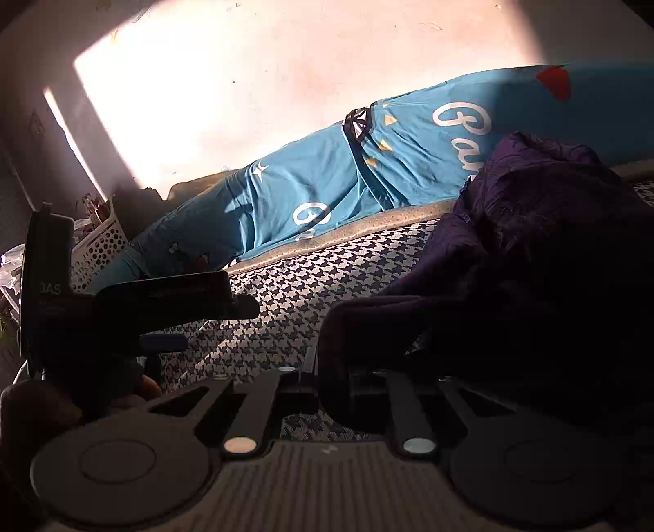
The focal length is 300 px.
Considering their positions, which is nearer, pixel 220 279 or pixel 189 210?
pixel 220 279

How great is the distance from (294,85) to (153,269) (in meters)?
0.621

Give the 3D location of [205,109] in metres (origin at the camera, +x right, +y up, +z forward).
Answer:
(-0.270, 0.383, 0.550)

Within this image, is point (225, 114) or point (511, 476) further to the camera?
point (225, 114)

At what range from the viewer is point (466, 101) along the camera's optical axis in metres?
0.349

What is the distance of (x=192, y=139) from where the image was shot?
608mm

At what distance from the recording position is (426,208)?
0.417 m

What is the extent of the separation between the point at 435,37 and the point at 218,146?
1.645 ft

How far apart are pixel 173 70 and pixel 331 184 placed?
0.474 meters

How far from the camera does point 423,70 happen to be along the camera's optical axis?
400 millimetres

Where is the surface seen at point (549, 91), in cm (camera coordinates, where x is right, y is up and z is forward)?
(32.0, 27.8, 28.4)

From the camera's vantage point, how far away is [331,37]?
1.318ft

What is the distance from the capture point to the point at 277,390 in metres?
0.082

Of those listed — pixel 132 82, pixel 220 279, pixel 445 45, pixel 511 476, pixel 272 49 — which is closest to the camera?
pixel 511 476

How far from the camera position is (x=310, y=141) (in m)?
0.482

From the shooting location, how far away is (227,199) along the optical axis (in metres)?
0.584

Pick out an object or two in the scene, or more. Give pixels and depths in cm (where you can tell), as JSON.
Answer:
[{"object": "blue sheet", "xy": [327, 184], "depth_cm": 49.1}, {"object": "crumpled purple garment", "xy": [531, 254]}]

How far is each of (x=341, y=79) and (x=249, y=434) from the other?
0.557m
